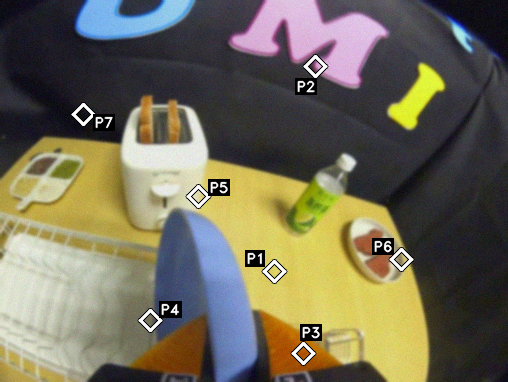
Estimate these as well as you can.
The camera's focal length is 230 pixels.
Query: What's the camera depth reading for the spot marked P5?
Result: 33.5 cm
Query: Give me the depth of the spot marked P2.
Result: 46.4 cm
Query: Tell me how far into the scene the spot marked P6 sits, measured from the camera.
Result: 49.3 cm
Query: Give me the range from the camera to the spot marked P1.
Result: 37.5 cm
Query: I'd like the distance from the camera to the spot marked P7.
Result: 45.0 cm
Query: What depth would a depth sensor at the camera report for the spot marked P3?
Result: 7.4 cm
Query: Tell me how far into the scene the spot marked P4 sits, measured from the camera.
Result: 23.3 cm
